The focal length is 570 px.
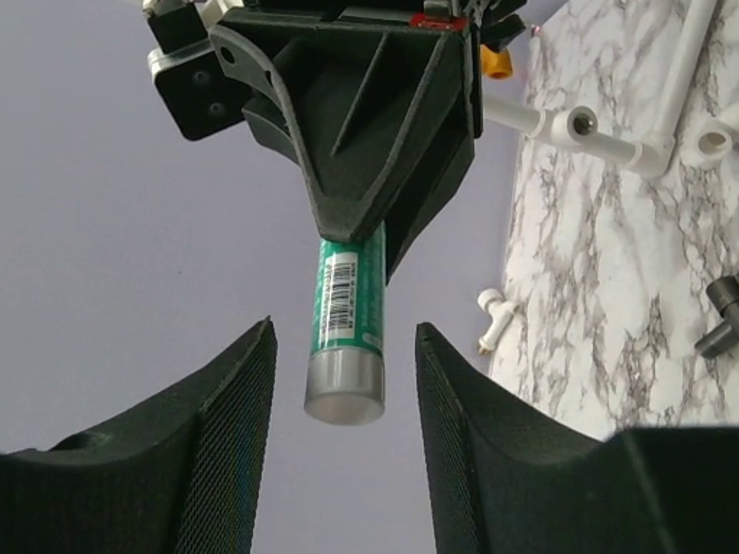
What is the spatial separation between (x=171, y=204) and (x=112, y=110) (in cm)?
15.3

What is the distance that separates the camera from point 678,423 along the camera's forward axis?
0.55 m

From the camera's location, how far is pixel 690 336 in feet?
1.84

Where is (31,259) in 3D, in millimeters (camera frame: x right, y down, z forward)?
(-430, -22, 715)

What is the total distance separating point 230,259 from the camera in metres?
0.80

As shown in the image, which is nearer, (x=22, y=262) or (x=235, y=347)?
(x=235, y=347)

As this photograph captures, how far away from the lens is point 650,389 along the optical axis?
1.942ft

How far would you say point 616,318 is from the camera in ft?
2.17

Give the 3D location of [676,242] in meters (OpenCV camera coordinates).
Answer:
(0.331, -0.038, 0.607)

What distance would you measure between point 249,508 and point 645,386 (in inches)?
22.85

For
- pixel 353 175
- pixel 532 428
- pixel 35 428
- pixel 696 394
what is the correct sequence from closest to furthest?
pixel 532 428 → pixel 353 175 → pixel 696 394 → pixel 35 428

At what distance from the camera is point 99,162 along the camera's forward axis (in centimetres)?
75.9

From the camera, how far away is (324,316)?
0.477 feet

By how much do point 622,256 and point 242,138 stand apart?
0.55m

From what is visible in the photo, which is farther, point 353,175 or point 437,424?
point 353,175

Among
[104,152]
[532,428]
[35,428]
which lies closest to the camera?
[532,428]

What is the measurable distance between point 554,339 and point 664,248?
20.2 cm

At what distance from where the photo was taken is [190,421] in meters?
0.09

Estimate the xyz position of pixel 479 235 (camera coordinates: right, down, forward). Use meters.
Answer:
(0.185, -0.071, 0.955)

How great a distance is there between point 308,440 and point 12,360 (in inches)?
15.33

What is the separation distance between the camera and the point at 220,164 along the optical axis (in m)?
0.81

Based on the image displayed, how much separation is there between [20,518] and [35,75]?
870mm

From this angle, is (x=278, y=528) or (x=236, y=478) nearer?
(x=236, y=478)
